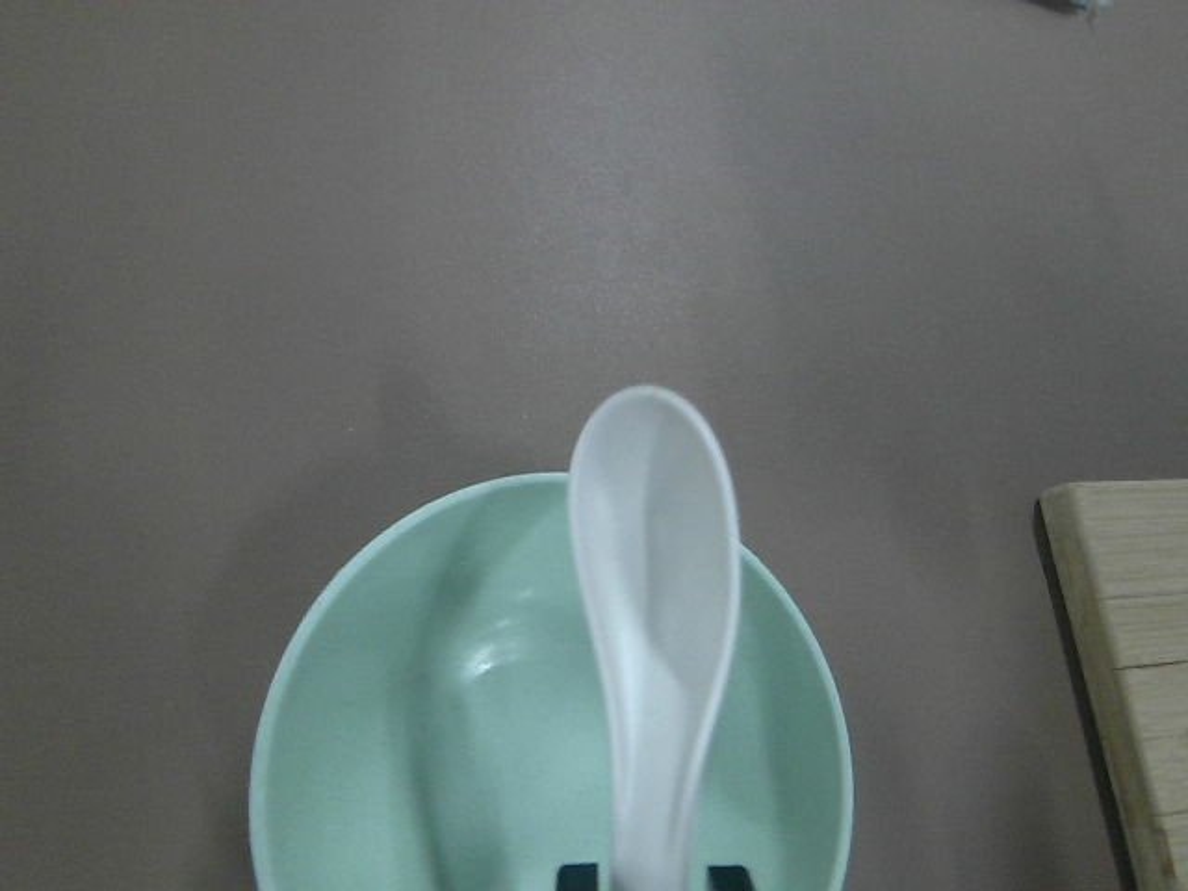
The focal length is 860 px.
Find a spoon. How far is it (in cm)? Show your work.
Location: (654, 518)
Edge pixels: (595, 645), (735, 630)
Span in the image = √((735 - 595)² + (645 - 630)²) = 141 px
Actual span ≈ 3.2 cm
Distance from the camera = focal length · actual span / span in the image = 860 · 3.2 / 141 = 19.5 cm
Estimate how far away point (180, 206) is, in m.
0.267
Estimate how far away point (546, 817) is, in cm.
23.2
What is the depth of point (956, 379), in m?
0.321
